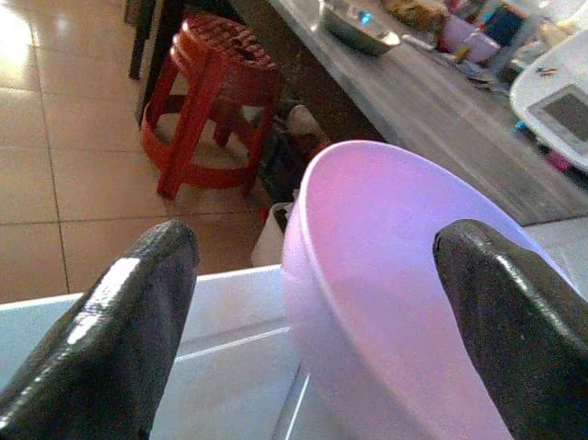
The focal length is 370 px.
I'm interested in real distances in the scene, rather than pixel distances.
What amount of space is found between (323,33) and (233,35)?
56.8cm

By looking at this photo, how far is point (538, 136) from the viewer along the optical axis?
642 millimetres

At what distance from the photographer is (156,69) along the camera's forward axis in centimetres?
112.3

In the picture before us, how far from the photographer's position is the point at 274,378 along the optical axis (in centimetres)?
14.5

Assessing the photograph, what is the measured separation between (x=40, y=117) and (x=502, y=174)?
1.25 meters

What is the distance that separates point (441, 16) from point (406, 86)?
1.555 ft

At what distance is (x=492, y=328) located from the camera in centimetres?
7.6

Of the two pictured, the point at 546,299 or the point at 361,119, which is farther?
the point at 361,119

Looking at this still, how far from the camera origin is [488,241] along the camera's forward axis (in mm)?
82

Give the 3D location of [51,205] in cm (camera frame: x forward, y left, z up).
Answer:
(94.3, 62.4, 3.7)

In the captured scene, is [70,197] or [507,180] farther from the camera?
[70,197]

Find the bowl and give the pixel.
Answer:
(405, 276)

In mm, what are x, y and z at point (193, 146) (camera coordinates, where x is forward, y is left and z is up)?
(1024, 280, 205)

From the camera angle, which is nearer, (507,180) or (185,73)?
(507,180)

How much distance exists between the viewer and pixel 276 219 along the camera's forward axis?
37.82 inches

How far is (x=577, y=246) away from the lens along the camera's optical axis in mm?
410

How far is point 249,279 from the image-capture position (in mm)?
165

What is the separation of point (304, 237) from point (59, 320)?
7.8 centimetres
